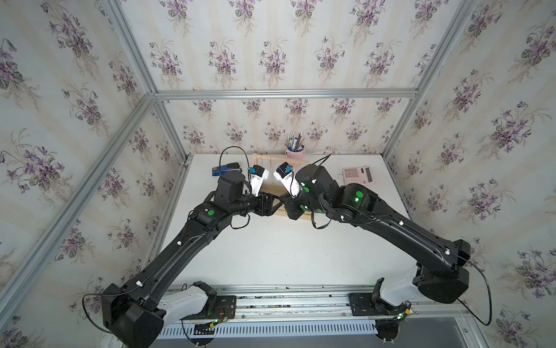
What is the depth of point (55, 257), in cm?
55.1
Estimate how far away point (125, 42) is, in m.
0.775
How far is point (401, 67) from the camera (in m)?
0.908
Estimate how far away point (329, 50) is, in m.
0.863
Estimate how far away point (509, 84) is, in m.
0.626
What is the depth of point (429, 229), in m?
0.941
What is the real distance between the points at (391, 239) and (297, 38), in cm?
79.4
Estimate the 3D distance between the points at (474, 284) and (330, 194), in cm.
70.8
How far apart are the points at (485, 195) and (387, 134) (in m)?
0.570
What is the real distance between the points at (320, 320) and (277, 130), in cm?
87.2
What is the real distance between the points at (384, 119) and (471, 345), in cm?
94.3
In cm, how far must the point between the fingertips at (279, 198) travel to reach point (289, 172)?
13.7
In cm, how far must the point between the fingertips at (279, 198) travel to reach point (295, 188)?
14.2
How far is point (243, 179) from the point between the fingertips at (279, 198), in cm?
14.9
